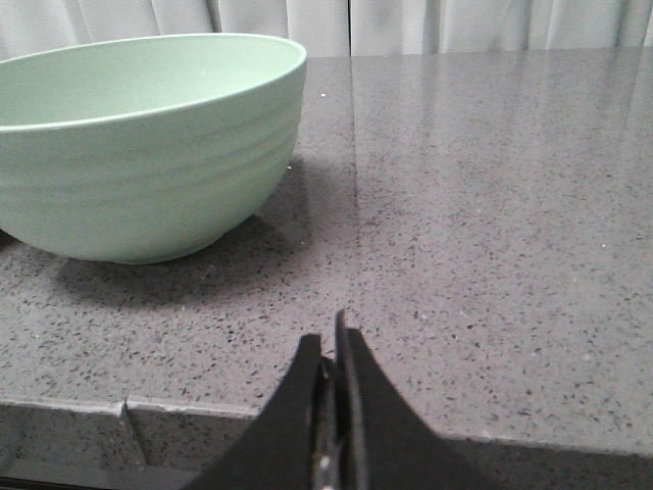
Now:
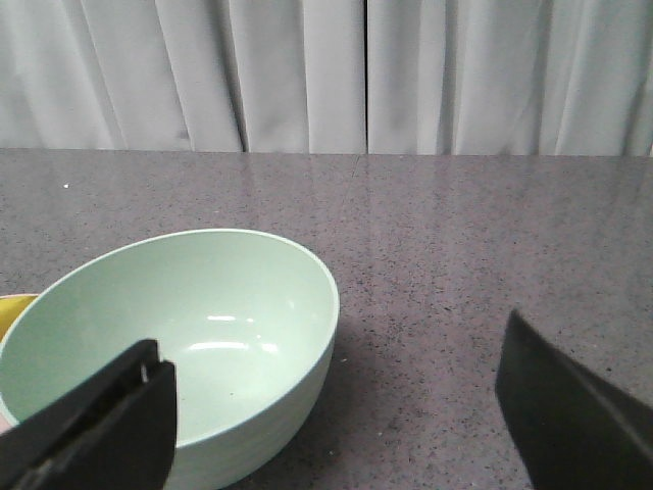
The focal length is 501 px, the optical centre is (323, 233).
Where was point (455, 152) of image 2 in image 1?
[442, 51]
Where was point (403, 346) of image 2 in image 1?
[385, 171]
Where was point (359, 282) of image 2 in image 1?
[339, 134]
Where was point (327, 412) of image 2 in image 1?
[299, 217]
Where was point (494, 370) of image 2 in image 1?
[483, 181]
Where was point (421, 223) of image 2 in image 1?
[406, 95]
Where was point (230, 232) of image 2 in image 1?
[190, 34]
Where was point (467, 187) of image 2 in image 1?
[455, 71]
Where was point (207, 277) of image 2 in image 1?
[167, 92]
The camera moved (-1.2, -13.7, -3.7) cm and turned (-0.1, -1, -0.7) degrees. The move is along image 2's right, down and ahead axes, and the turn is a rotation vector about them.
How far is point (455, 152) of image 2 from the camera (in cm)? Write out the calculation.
Same point in image 1: (442, 51)
Lens distortion: small
With the camera's turn undone = (442, 51) rotated by (0.1, 1, 0.7) degrees = (454, 51)
Disparity in y = 51 - 152 = -101 px
Pixels from centre = 51 - 233 = -182 px
Depth = (focal length * move down - pixels from centre * move ahead) / disparity = (501 * (-13.7) - (-182) * (-3.7)) / (-101) = (-6863.7 - 673.4) / (-101) = -7537.1 / (-101) = 74.6 cm
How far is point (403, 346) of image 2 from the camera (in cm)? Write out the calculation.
Same point in image 1: (385, 171)
Lens distortion: small
With the camera's turn undone = (385, 171) rotated by (0.1, 1, 0.7) degrees = (395, 171)
Disparity in y = 171 - 346 = -175 px
Pixels from centre = 171 - 233 = -62 px
Depth = (focal length * move down - pixels from centre * move ahead) / disparity = (501 * (-13.7) - (-62) * (-3.7)) / (-175) = (-6863.7 - 229.4) / (-175) = -7093.1 / (-175) = 40.5 cm
